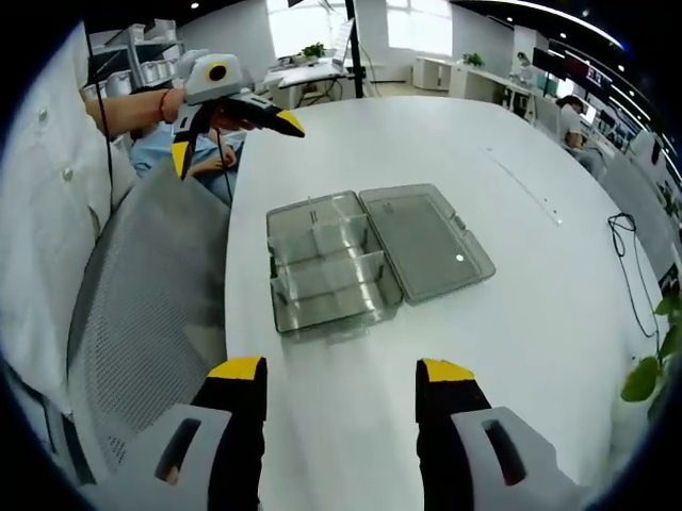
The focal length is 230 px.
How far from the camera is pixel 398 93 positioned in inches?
125.42

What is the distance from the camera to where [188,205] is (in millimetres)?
281

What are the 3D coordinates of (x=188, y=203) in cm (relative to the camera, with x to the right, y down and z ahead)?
(-23.7, -8.7, 28.1)

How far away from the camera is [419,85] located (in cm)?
342.3

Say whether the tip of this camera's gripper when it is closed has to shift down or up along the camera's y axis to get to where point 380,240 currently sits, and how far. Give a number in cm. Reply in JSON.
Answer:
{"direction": "up", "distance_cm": 8.3}

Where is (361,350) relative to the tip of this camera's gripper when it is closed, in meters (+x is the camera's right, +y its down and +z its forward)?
(0.016, 0.028, 0.085)

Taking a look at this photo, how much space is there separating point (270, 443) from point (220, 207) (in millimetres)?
359

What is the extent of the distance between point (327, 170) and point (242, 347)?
32.6cm

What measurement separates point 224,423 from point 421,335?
202 mm

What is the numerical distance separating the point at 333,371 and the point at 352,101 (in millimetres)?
831

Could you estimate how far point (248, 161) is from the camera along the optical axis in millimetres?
459

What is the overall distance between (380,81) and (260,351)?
5.368 meters

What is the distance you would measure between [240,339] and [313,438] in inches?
5.25

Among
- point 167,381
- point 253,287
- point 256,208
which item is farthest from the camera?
point 256,208

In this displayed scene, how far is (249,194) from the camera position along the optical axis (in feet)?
1.237

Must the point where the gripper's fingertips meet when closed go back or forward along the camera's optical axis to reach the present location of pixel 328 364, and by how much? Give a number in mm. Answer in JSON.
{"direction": "forward", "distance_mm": 79}

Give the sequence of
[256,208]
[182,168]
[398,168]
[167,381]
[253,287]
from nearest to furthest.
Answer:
1. [167,381]
2. [182,168]
3. [253,287]
4. [256,208]
5. [398,168]

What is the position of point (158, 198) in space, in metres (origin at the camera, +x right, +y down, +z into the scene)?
(-0.258, -0.087, 0.231)

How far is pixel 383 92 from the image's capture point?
323.9 centimetres

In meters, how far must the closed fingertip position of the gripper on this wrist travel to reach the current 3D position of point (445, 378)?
0.063

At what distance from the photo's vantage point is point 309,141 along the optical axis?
482mm

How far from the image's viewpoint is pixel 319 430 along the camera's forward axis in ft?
0.544

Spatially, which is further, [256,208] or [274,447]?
[256,208]

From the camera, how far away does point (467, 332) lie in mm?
206

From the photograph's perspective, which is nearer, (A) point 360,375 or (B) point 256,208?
(A) point 360,375

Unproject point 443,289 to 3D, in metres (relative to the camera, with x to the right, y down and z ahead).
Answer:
(0.100, 0.028, 0.204)

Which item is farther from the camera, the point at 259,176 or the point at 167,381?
the point at 259,176
